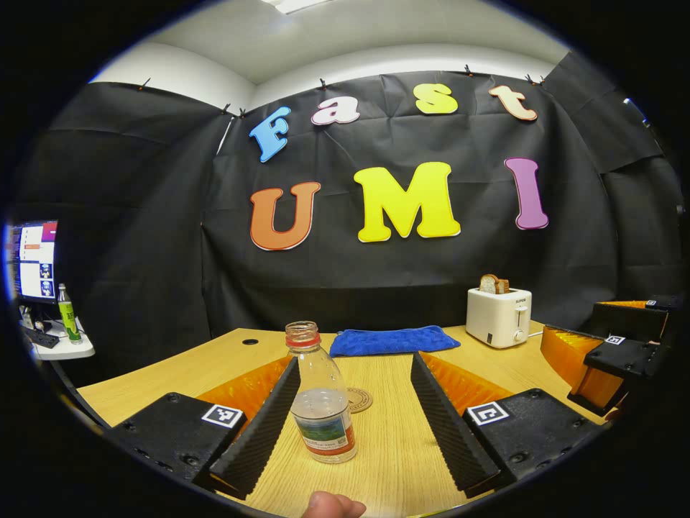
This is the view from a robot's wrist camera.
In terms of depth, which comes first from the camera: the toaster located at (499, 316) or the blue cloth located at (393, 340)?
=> the toaster
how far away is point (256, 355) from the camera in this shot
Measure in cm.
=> 53.3 centimeters
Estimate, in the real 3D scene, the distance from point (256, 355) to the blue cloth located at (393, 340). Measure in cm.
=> 36.9 centimeters
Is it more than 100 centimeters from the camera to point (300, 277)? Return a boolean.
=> false
